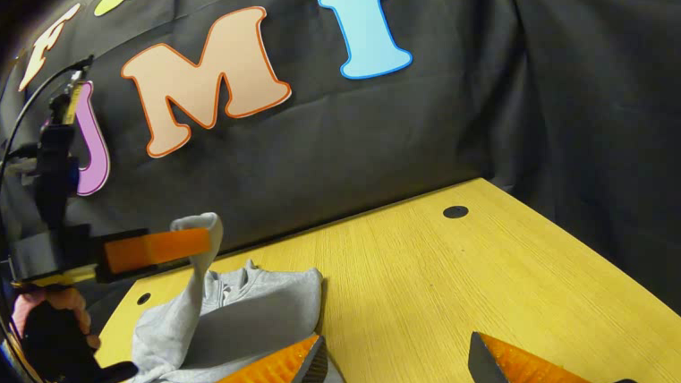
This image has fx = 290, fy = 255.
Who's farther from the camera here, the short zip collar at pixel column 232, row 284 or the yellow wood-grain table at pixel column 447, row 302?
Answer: short zip collar
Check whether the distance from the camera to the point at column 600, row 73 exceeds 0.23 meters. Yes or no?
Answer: yes
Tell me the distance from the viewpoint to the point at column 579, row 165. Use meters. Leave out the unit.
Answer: 0.521
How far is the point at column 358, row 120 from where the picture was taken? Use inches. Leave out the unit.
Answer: 24.7
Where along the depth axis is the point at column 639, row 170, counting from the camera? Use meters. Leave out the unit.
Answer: 0.347
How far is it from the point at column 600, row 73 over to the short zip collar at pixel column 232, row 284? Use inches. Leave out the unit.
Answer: 37.1
